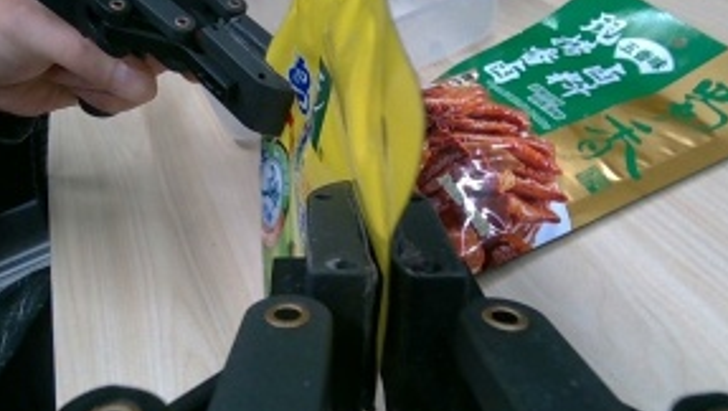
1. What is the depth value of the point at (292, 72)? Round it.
18 centimetres.
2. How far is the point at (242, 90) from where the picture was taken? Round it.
19 centimetres.
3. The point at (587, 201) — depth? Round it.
29 centimetres.
